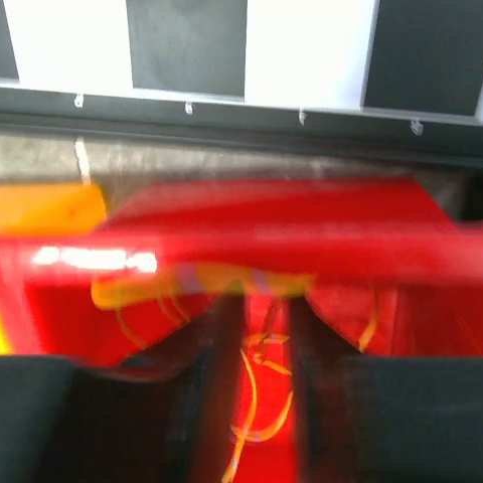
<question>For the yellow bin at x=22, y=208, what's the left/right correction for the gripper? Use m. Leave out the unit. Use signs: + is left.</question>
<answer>+0.078</answer>
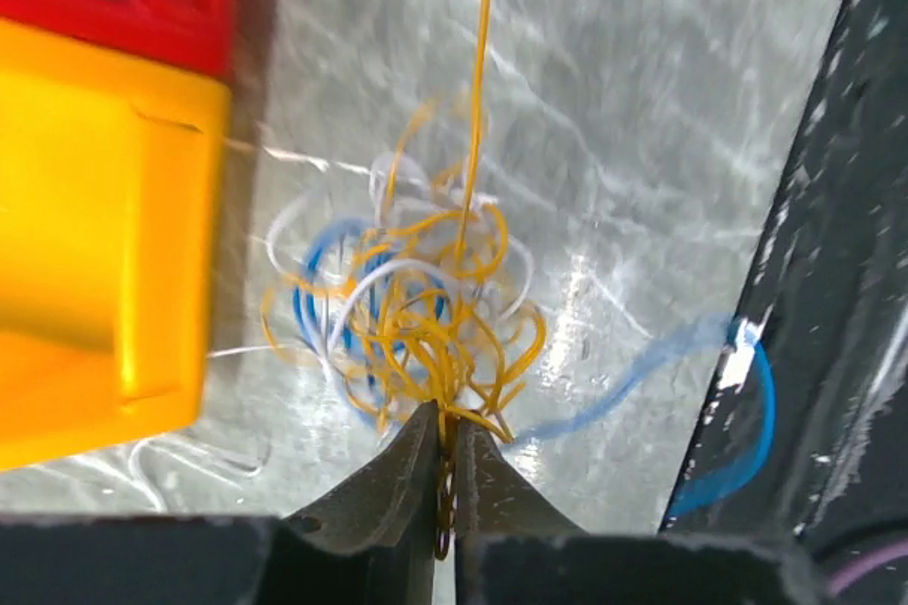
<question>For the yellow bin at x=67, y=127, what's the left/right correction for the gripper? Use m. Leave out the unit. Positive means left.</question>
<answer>+0.145</answer>
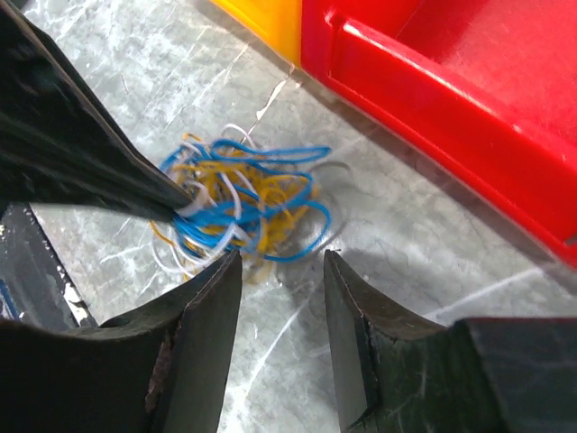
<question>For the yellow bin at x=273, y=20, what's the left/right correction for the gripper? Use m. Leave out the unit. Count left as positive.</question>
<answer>+0.003</answer>
